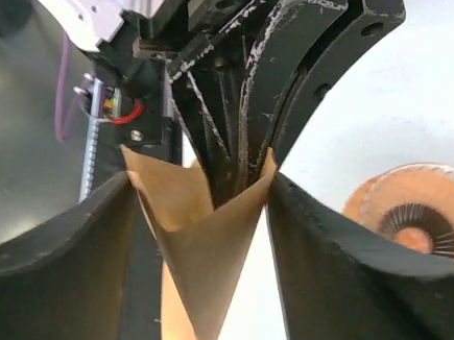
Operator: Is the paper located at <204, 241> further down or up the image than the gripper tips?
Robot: The paper located at <204, 241> is further down in the image.
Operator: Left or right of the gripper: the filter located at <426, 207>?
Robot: That's right.
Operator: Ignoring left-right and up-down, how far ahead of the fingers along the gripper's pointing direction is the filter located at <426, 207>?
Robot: 8.2cm forward.
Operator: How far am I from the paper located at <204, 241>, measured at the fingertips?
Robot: About 2.5cm straight-line.
